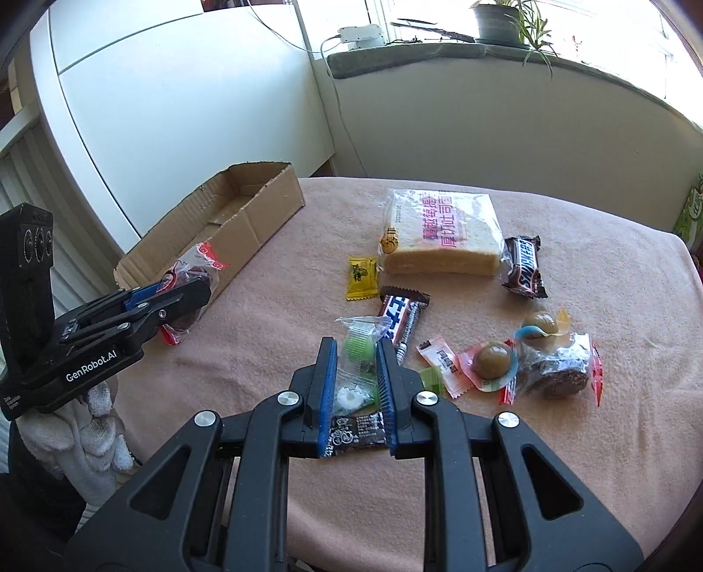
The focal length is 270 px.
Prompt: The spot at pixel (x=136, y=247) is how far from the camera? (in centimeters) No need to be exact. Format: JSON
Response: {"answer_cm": 30}

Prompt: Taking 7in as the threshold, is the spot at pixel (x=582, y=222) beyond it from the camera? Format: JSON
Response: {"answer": true}

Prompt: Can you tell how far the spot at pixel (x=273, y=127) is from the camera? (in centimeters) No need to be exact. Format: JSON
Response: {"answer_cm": 55}

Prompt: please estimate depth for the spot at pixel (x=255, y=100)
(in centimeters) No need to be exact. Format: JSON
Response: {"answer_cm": 48}

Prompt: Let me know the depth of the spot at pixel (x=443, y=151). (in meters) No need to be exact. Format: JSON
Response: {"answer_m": 0.63}

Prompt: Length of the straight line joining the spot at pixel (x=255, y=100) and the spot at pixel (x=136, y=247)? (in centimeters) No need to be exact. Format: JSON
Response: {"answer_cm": 41}

